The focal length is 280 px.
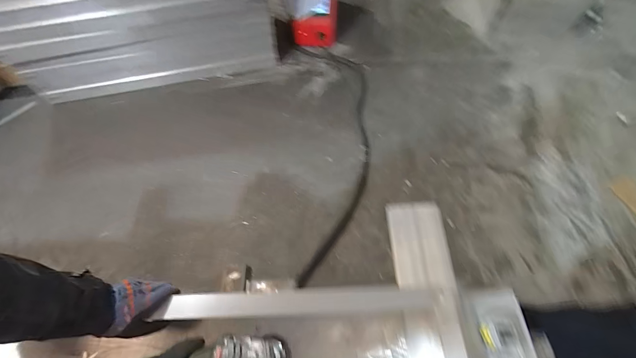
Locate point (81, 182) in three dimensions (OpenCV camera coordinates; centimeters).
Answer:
(-129.1, 2.1, 150.8)

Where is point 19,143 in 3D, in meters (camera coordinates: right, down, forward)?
(-1.692, -0.203, 1.567)

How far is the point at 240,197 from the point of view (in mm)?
1348

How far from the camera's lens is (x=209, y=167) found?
139.3 cm

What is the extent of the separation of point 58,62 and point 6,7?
307mm

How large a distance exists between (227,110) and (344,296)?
4.543ft

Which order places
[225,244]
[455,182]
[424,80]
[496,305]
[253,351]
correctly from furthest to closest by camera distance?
[424,80] > [455,182] > [225,244] > [496,305] > [253,351]

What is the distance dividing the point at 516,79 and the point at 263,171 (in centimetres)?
148.0

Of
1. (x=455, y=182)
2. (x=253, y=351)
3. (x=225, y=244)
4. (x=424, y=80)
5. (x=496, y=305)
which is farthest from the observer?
(x=424, y=80)

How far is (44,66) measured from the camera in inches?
60.09

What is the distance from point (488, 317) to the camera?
0.55 m

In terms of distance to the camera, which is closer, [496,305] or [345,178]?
[496,305]

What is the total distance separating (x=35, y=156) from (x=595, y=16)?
10.389 feet

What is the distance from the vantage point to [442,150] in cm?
142.3

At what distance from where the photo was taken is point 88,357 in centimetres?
55.5

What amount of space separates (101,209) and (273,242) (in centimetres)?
94.6

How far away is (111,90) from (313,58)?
3.909 feet

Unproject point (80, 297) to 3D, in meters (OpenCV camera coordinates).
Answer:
(-0.411, 0.204, 0.477)

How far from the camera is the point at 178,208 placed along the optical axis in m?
1.35

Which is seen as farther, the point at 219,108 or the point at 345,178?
the point at 219,108

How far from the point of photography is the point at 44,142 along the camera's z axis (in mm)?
1595

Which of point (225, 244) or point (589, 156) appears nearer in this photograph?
point (225, 244)

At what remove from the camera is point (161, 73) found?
60.45 inches
